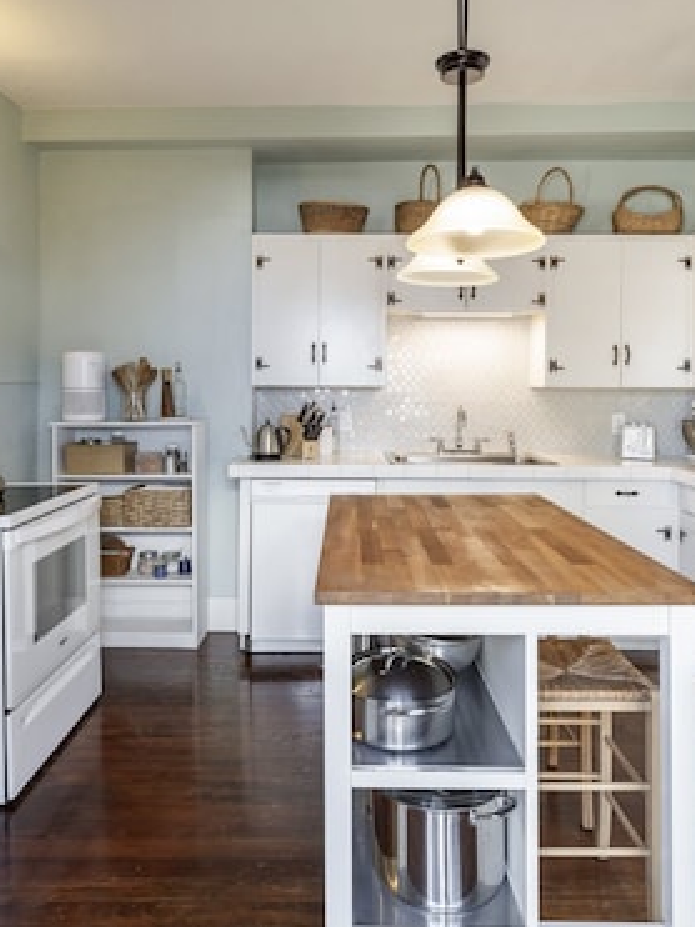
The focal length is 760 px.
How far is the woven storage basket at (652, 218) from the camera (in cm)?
413.3
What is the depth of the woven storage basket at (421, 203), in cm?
411.9
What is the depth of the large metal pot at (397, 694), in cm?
172.7
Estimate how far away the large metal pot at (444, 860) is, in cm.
177.2
